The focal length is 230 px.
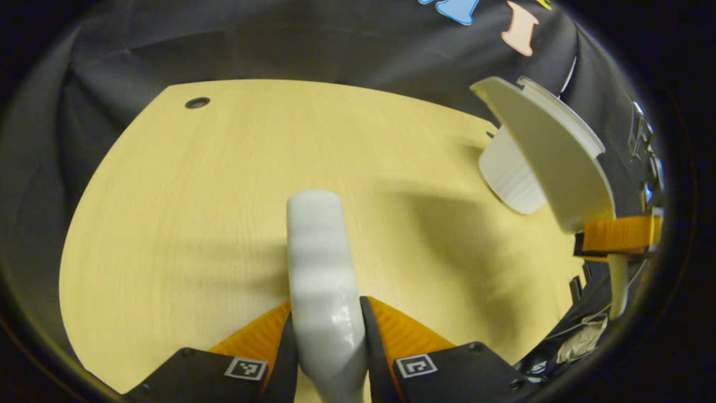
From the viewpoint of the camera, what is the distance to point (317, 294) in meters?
0.114

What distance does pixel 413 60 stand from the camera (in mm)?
533

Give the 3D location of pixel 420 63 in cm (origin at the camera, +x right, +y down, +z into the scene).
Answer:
(20.9, -47.2, 54.5)

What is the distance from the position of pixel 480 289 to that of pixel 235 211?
0.386m

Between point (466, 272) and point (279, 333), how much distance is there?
304 millimetres

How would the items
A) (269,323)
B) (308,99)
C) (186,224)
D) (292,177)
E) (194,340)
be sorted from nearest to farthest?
(269,323) < (194,340) < (186,224) < (292,177) < (308,99)

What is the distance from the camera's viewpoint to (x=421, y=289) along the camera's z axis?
26.7cm

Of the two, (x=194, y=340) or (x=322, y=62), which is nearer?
(x=194, y=340)

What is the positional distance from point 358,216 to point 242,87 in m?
0.478

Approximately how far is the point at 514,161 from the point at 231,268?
571 mm

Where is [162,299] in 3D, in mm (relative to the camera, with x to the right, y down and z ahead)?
(-213, 129, 154)

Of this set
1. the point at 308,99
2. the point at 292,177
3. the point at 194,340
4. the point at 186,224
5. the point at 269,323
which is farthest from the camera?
the point at 308,99

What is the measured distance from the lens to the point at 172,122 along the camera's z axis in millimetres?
320

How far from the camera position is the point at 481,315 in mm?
263

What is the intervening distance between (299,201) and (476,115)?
94.0 centimetres

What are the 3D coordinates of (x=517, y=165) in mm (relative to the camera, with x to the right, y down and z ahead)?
(368, -90, 409)

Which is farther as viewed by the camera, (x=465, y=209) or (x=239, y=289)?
(x=465, y=209)

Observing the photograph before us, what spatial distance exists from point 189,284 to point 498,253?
485 mm

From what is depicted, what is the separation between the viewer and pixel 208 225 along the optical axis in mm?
233

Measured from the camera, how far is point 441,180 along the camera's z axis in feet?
1.405

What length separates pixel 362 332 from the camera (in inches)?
4.15

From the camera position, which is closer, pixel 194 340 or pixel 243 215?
pixel 194 340

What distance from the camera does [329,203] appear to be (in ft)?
0.503
